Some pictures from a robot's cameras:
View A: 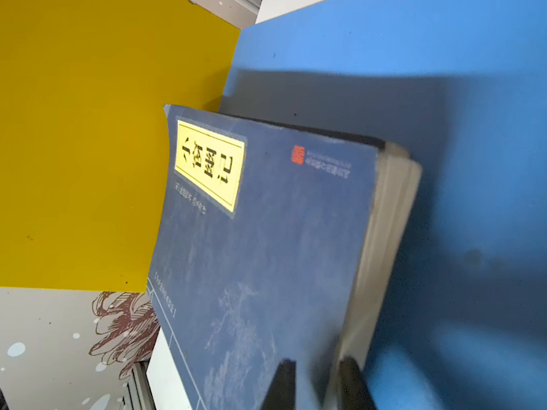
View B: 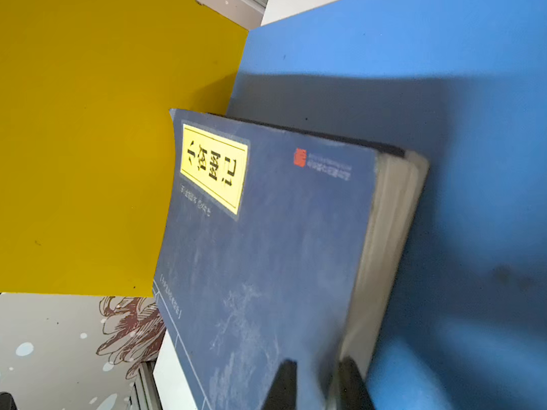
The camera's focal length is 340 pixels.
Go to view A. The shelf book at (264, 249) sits 48 millimetres from the gripper's fingertips.
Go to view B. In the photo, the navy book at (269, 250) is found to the left of the gripper.
